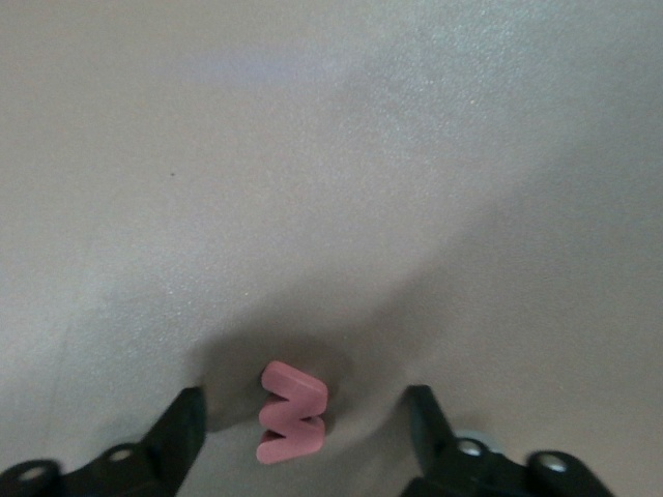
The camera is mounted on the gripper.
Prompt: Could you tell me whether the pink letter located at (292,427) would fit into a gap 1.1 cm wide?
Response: No.

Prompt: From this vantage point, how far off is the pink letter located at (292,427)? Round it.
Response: 6 in.

